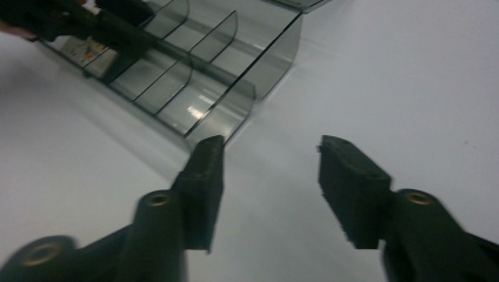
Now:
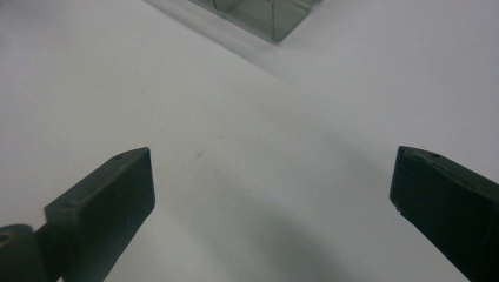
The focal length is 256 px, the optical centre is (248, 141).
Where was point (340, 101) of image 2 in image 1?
[284, 248]
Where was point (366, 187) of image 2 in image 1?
out of view
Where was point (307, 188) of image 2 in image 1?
out of view
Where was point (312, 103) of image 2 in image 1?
[249, 252]
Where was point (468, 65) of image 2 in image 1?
[432, 189]
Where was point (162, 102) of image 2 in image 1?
hidden
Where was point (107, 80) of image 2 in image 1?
out of view
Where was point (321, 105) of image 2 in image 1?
[261, 254]
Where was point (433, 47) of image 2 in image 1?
[392, 163]
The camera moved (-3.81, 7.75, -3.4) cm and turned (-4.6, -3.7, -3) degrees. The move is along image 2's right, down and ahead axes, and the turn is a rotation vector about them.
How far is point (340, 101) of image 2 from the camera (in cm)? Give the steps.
In image 1: (284, 248)
Lens distortion: small
Without the rotation = (284, 248) rotated by (4.6, 3.7, 3) degrees = (295, 228)
Parallax in y = 228 - 101 = 127 px
Pixels from centre = 228 - 141 = 87 px
Depth = (focal length × move down - pixels from centre × move ahead) / parallax = (256 × 7.75 - 87 × (-3.4)) / 127 = (1984 - (-295.8)) / 127 = 2279.8 / 127 = 18.0 cm
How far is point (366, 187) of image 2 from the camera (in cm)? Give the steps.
In image 1: out of view, so can't triangulate
Depth ≈ 15.3 cm
